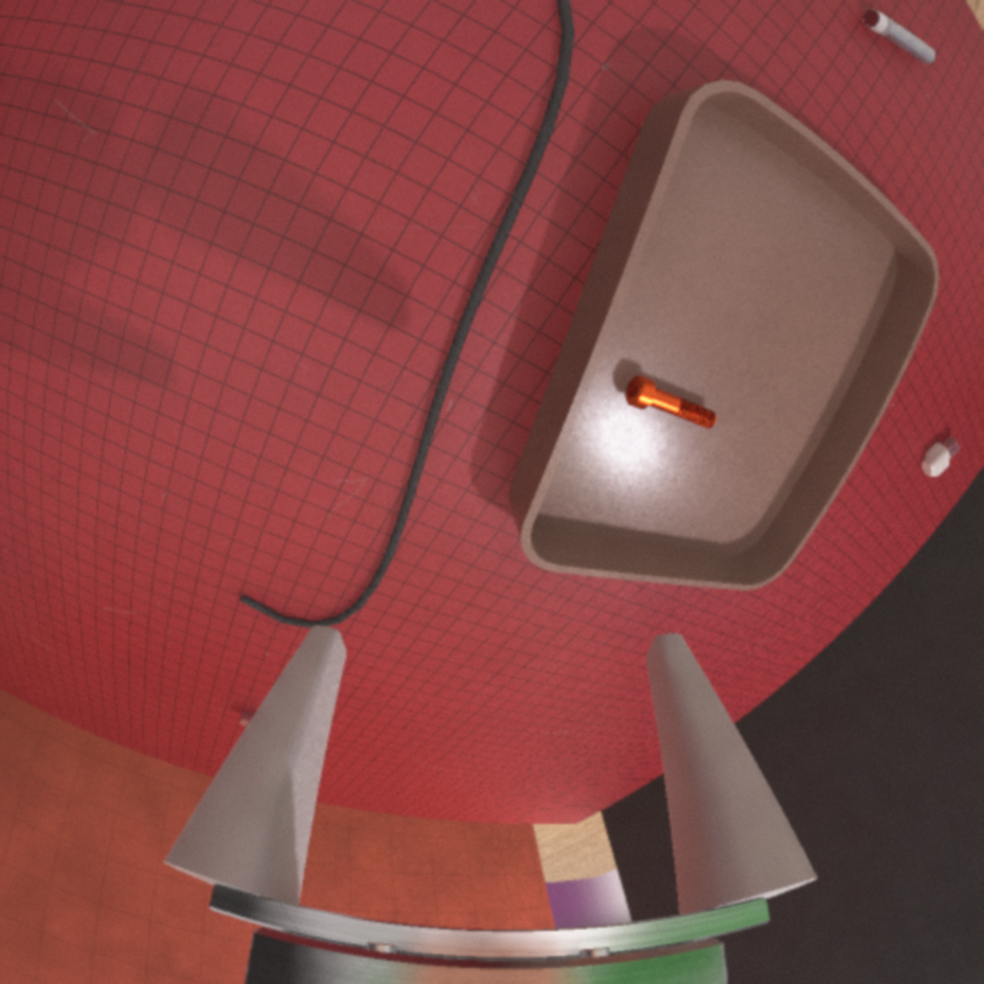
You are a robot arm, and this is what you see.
how far is the plug at (939,455) off the gripper centerline, left or right, in mm? Use a full sentence.
Answer: Compared with the fingertips, the plug at (939,455) sits off to the side by 289 millimeters to the right.
The tray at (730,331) sideways from the fingers: how far, in mm? Use a full sentence.
Answer: The off-center distance of the tray from the gripper centerline is 92 millimeters to the right.
Is the gripper pointing at the bolt tightly enough, meaning within 40 millimeters? (yes/no)
Answer: no
In the photo, does the point at (949,468) appear to the left of the hand? (yes/no)
Answer: no
What is the separation between the fingertips and the point at (496,800), in mm? Use a full sentence.
Answer: The gap between the jaw tips and the point at (496,800) is about 386 millimeters.
What's the left-right separation from the fingertips to the point at (512,401), in mm? Use a full sentence.
Answer: Taken left-right from the claw, the point at (512,401) is located 4 millimeters to the right.
